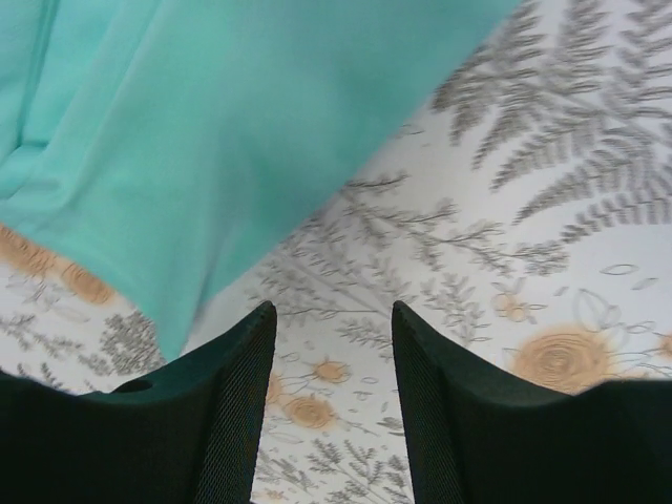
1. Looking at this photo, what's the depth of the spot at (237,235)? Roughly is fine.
about 8 in
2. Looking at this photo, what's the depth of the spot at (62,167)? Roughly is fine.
about 7 in
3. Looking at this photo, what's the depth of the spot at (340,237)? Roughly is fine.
about 7 in
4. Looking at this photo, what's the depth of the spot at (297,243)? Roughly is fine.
about 8 in
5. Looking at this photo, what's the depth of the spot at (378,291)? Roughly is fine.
about 8 in
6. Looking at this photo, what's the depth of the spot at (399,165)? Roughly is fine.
about 7 in
